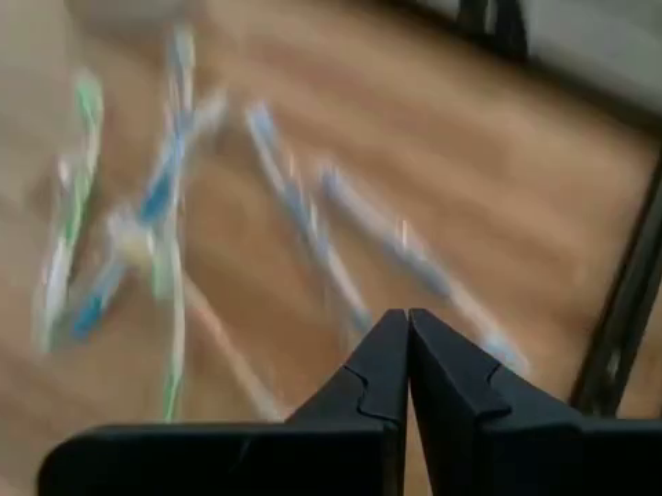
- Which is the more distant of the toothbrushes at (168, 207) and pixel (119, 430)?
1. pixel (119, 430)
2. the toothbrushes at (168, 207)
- 2
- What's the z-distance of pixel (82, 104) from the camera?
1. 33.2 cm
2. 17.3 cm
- 1
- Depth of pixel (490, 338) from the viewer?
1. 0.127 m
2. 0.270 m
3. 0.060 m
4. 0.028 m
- 2
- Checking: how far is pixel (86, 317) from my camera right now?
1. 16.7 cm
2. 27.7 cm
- 2
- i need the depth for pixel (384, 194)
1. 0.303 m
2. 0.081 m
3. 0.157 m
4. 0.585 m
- 1
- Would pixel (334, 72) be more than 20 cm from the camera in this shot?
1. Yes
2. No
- 1
